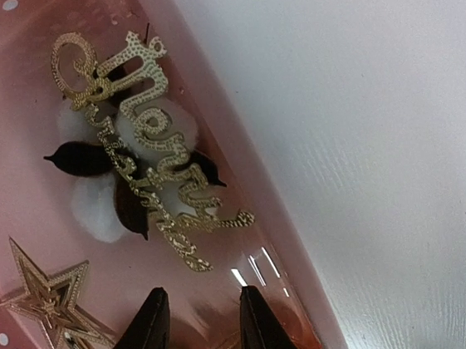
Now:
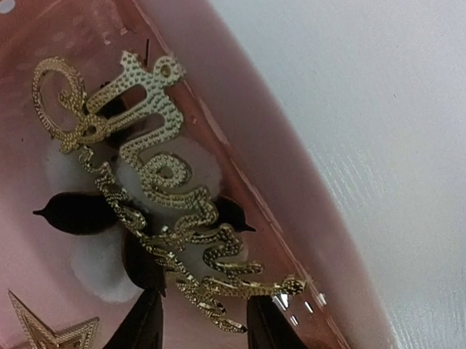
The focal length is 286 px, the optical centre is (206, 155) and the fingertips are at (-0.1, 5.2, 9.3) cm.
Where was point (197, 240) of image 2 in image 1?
[173, 178]
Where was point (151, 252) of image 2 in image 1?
[138, 194]
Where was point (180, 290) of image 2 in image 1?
[159, 230]
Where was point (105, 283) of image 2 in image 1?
[98, 222]
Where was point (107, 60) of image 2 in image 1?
[115, 37]
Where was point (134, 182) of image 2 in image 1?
[129, 131]
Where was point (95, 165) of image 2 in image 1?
[99, 120]
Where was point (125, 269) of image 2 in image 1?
[116, 211]
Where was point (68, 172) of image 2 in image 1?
[76, 126]
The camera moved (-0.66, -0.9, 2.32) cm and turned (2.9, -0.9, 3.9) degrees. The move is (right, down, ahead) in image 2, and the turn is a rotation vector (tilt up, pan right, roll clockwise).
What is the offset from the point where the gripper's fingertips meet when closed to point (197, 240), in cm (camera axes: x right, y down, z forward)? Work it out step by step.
In image 1: (173, 178)
Lens distortion: small
Corrected for the turn = (173, 178) rotated by (-2.9, 0.9, -3.9) degrees = (180, 195)
Parallax in y = 195 - 240 = -45 px
Pixels from centre = 195 - 155 = 40 px
Depth = (focal length × move down - pixels from centre × move ahead) / parallax = (286 × (-0.9) - 40 × 2.32) / (-45) = (-257.4 - 92.8) / (-45) = -350.2 / (-45) = 7.8 cm
Right of the camera = (x - centre x) × depth / focal length = (197 - 206) × 7.8 / 286 = -0.2 cm
Down from the camera = (y - centre y) × depth / focal length = (240 - 155) × 7.8 / 286 = 2.3 cm
From the fingertips = (right, down, depth) - fingertips = (-0.2, 2.3, 7.8) - (-0.1, 5.2, 9.3) = (-0.1, -2.9, -1.5) cm
Is that point where the fingertips would close? no
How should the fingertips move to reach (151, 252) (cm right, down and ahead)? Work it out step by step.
In image 1: (138, 194)
Lens distortion: small
Corrected for the turn = (138, 194) rotated by (-2.9, 0.9, -3.9) degrees = (145, 213)
Parallax in y = 213 - 252 = -39 px
Pixels from centre = 213 - 155 = 58 px
Depth = (focal length × move down - pixels from centre × move ahead) / parallax = (286 × (-0.9) - 58 × 2.32) / (-39) = (-257.4 - 134.56) / (-39) = -391.96 / (-39) = 10.1 cm
Right of the camera ≈ -2.1 cm
Down from the camera ≈ 3.6 cm
From the fingertips = (right, down, depth) - fingertips = (-2.1, 3.6, 10.1) - (-0.1, 5.2, 9.3) = (-2.0, -1.6, 0.8) cm
Is that point where the fingertips would close? maybe
